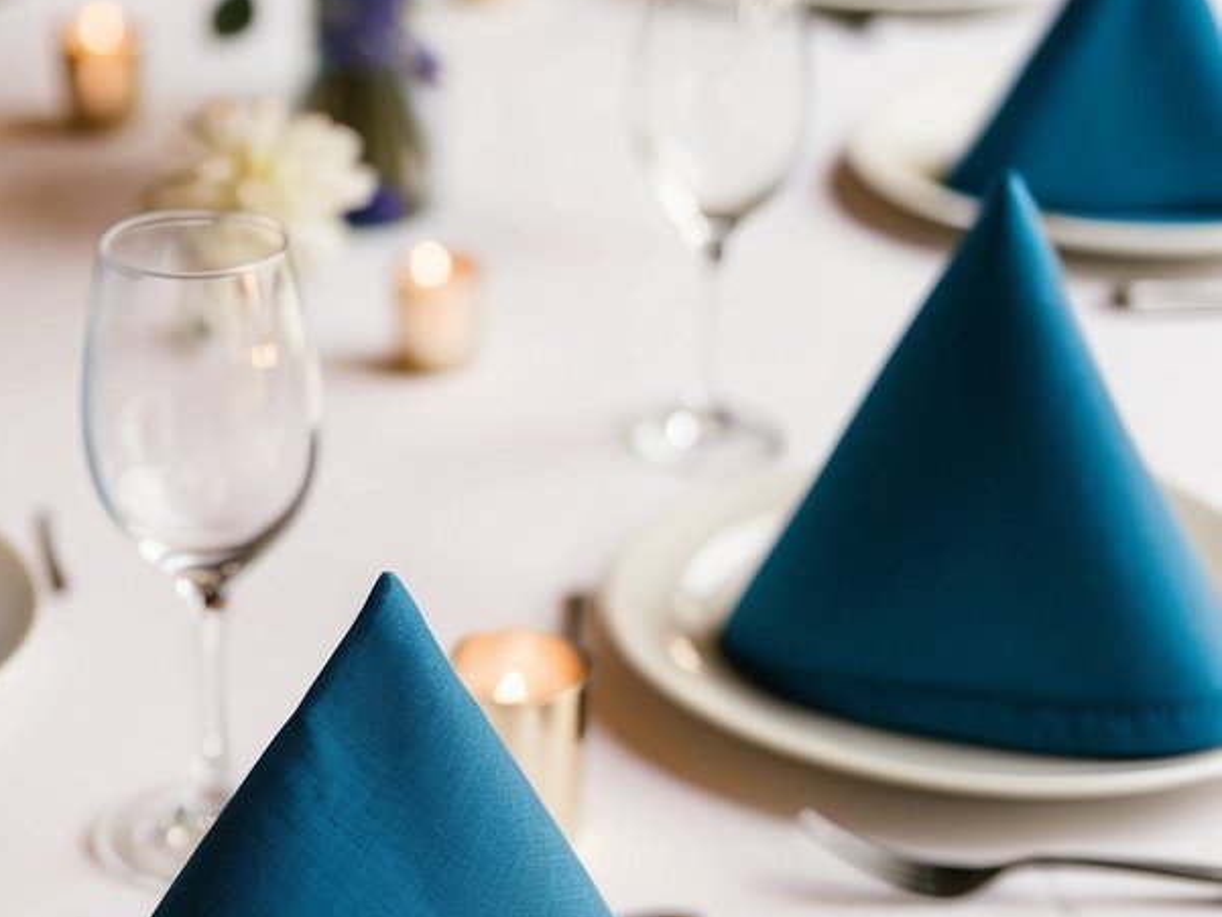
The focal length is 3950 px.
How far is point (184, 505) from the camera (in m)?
1.20
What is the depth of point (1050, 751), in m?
1.25
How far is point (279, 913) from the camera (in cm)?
98.1
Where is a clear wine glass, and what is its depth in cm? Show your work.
Pixel: (198, 454)
Edges: (167, 879), (208, 212)
Size in pixels = √((208 − 167)² + (879 − 212)²) = 668 px
Physical size ≈ 20.1 cm
Depth = focal length × physical size / size in pixels = 3950 × 20.1 / 668 = 118.9 cm
